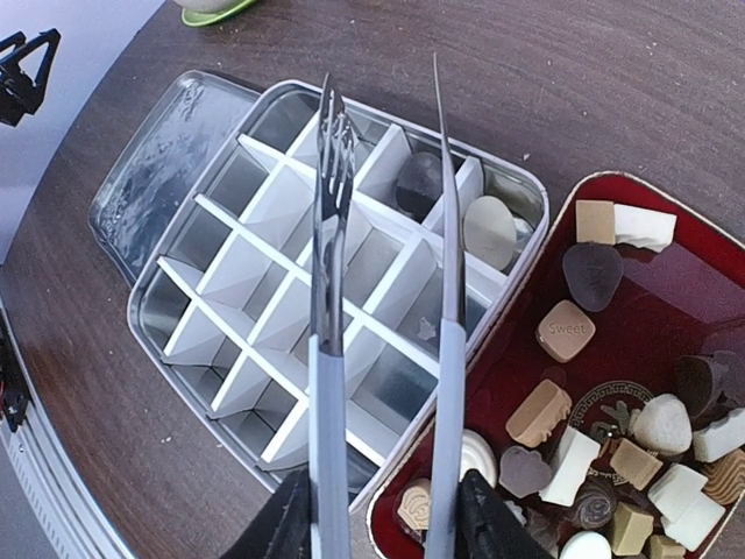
Left/right offset of the chocolate at (526, 474) with respect to the end effector?
Answer: right 7 cm
Are your fingers closer to the red tray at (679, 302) or the white gridded box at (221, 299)?
Answer: the white gridded box
2 cm forward along the gripper axis — would that still leave it short of the chocolate at (526, 474)? Yes or no?
Answer: yes
